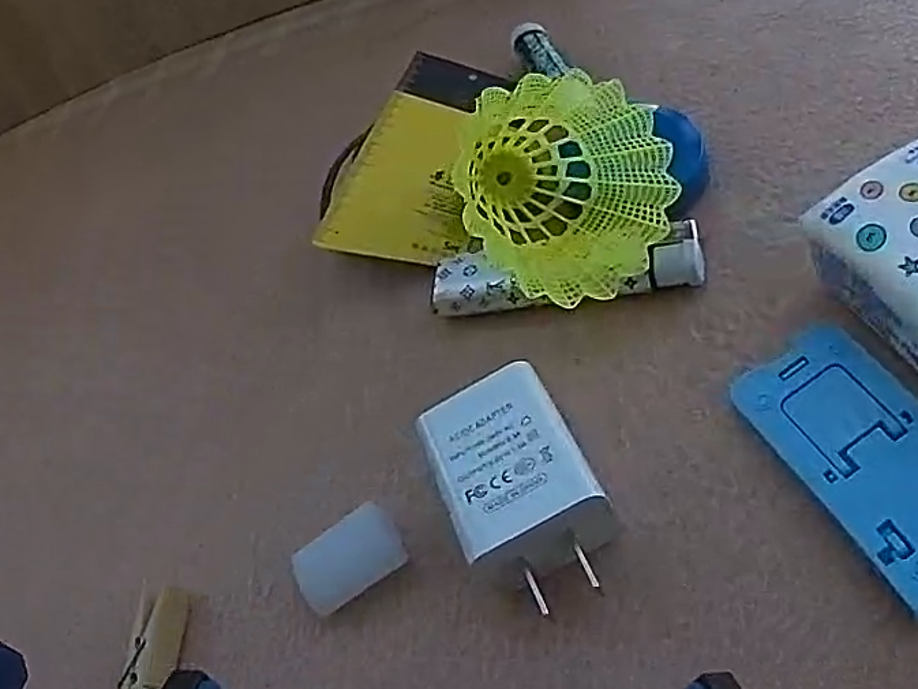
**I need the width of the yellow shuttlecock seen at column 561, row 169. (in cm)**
6.2

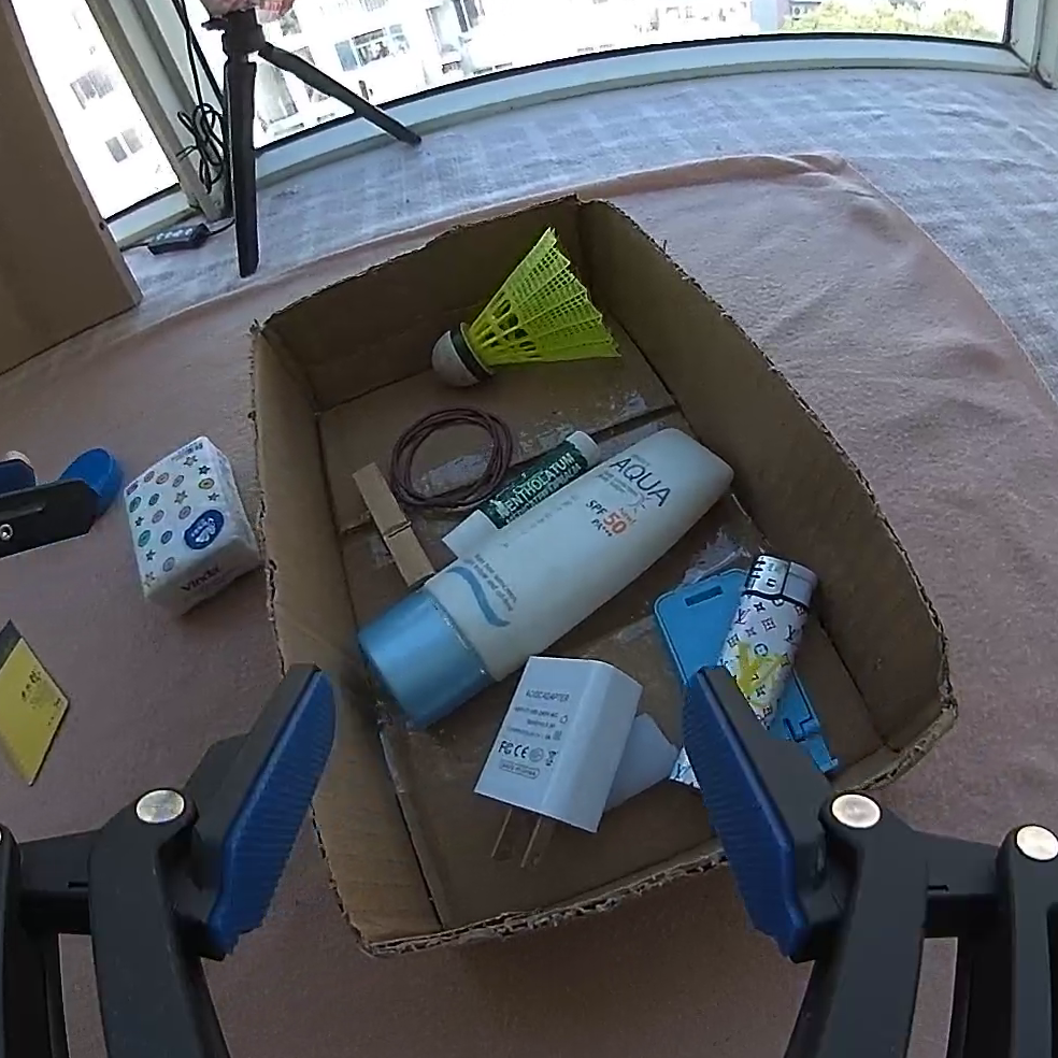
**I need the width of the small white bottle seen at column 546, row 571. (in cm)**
4.2

